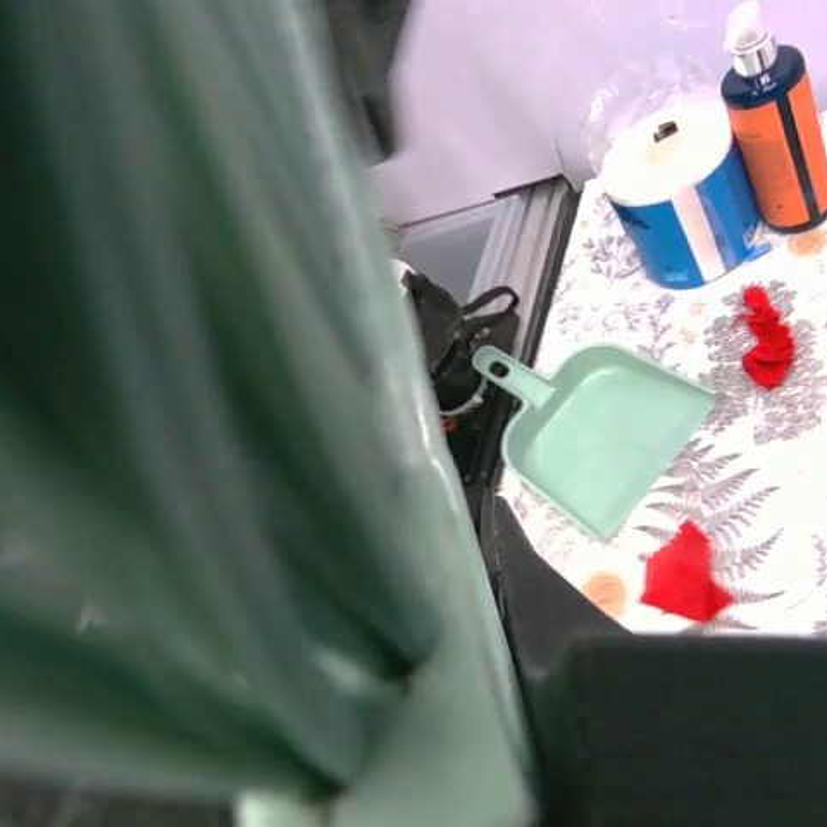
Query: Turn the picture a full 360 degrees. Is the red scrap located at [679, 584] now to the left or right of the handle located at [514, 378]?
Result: right
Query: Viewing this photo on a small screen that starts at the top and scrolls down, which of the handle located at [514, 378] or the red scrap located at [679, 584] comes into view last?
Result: the red scrap
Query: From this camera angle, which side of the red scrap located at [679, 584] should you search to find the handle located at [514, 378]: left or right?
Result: left
